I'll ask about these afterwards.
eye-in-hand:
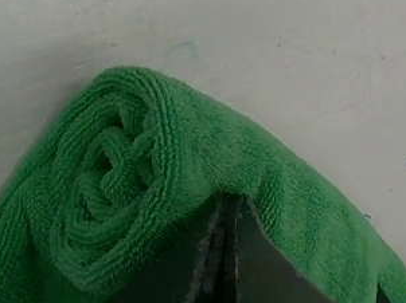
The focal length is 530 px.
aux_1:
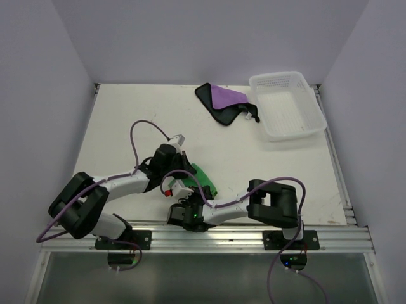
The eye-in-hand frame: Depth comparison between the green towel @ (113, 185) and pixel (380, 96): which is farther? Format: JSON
{"result": "pixel (380, 96)"}
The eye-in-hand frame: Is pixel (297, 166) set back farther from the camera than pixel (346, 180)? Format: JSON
{"result": false}
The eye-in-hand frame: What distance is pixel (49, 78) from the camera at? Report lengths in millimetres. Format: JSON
{"result_mm": 166}
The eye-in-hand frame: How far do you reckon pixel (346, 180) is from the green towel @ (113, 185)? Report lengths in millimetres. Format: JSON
{"result_mm": 131}
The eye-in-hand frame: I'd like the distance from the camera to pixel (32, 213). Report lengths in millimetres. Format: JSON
{"result_mm": 156}
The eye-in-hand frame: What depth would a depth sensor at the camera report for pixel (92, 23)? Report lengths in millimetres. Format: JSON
{"result_mm": 170}
